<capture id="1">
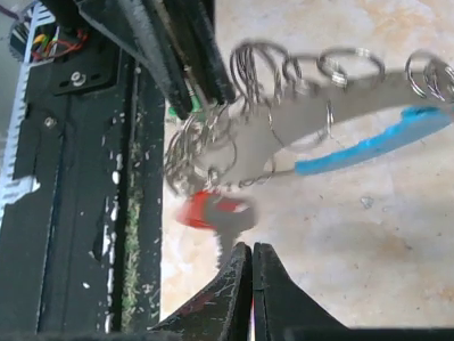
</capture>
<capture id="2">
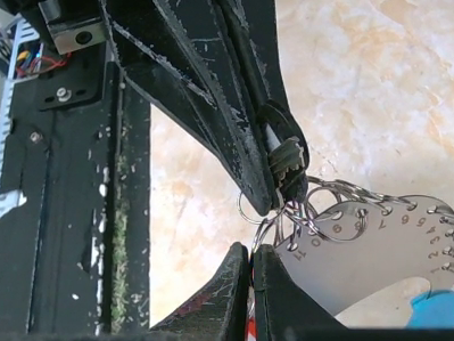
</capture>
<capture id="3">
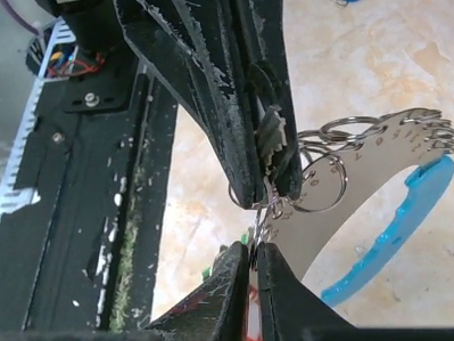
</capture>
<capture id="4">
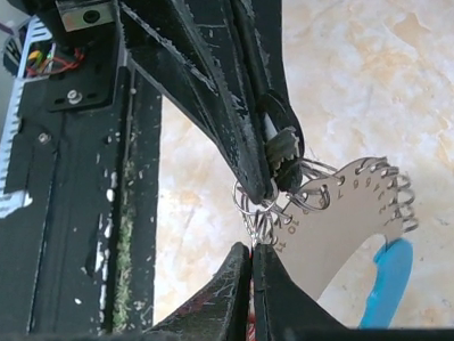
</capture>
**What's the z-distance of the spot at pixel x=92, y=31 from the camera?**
49.4 centimeters.

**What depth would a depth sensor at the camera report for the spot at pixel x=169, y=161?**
41.0 centimeters.

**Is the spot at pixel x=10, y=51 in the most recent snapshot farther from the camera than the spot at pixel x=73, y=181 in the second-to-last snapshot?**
Yep.

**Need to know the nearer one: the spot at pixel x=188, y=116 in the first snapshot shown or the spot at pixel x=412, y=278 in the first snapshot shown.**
The spot at pixel x=188, y=116 in the first snapshot shown.

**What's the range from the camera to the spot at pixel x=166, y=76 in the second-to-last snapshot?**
14.0 centimeters.

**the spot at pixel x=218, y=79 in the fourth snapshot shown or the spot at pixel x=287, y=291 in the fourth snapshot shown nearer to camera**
The spot at pixel x=287, y=291 in the fourth snapshot shown.

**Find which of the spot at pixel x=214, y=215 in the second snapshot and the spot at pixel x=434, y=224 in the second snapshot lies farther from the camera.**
The spot at pixel x=214, y=215 in the second snapshot.

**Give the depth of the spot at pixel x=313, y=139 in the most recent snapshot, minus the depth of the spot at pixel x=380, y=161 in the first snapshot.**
5.6 centimeters.

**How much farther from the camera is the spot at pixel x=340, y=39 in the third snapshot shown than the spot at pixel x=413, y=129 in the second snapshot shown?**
9.5 centimeters.

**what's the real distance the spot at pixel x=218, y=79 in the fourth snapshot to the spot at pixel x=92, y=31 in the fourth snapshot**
41.1 centimeters.

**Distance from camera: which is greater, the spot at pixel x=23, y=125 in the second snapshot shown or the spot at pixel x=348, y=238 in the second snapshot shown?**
The spot at pixel x=23, y=125 in the second snapshot shown.

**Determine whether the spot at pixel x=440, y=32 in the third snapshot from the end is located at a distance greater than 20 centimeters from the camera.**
Yep.

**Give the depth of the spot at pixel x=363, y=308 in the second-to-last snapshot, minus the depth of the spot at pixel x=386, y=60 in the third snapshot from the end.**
-7.1 centimeters.

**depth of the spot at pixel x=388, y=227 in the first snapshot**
30.4 centimeters.

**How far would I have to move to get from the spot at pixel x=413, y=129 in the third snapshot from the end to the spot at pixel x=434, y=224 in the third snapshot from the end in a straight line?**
20.3 centimeters.

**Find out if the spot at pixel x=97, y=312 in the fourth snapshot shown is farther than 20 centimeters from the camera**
Yep.

